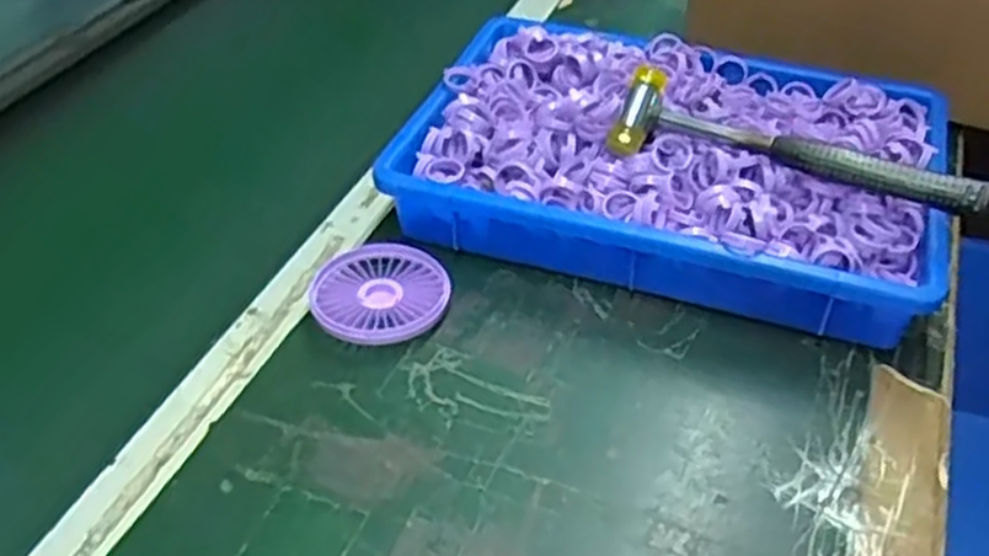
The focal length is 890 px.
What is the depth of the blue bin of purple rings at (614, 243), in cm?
64.0
